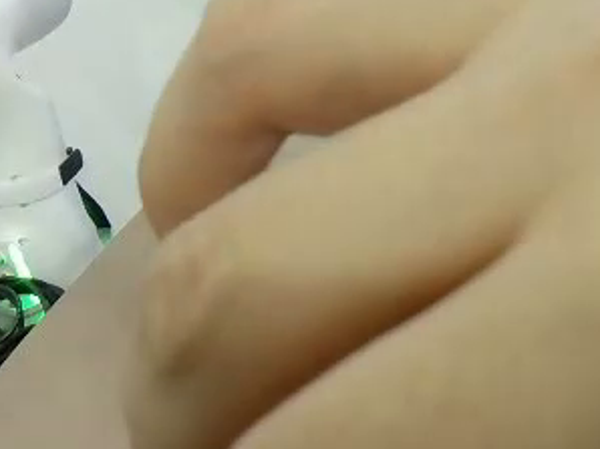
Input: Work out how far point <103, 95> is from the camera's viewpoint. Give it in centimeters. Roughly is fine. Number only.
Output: 198
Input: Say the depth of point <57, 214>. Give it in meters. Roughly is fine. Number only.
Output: 0.84
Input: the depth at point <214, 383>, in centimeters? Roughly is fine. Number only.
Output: 7
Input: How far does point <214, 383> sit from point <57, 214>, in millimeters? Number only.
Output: 816
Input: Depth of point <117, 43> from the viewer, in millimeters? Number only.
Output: 1892
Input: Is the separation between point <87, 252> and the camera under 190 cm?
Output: yes
